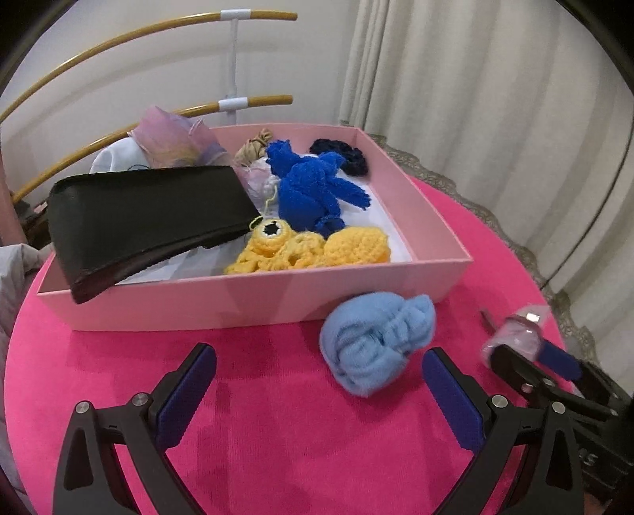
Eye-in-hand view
[INFO] the blue cloth ball located at x=376, y=336 observed depth: 5 inches.
[INFO] the spot at x=208, y=341 z distance from camera: 6 inches.
[INFO] the spot at x=199, y=205 depth (from camera): 6 inches.
[INFO] true distance the blue cloth ball located at x=376, y=336 to the spot at x=199, y=205: 5 inches.
[INFO] the spot at x=184, y=104 distance from viewpoint: 39 inches.
